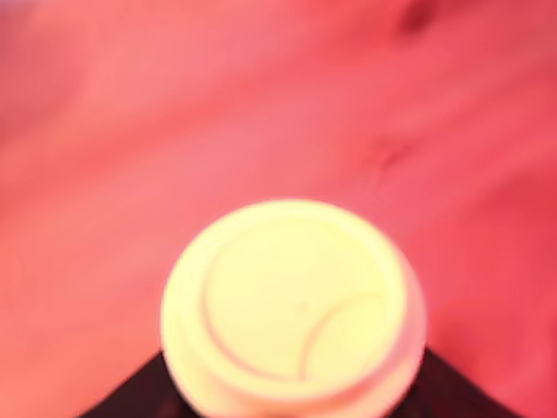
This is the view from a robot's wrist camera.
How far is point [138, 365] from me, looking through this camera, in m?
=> Depth: 0.352 m.
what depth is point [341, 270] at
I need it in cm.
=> Maybe 9.4 cm.
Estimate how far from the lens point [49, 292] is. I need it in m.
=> That's 0.380 m.
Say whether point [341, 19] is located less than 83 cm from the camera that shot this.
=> Yes.
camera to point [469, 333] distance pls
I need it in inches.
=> The camera is 14.2 in from point [469, 333].
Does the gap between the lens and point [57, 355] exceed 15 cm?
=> Yes.
